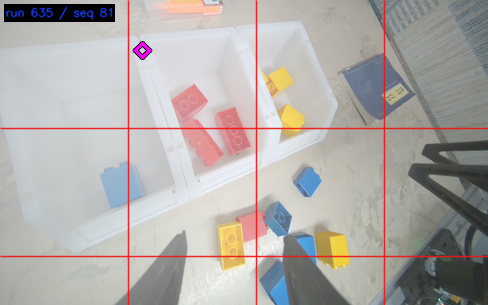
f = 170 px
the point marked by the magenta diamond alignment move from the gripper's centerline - 9.8 cm left; 9.3 cm up
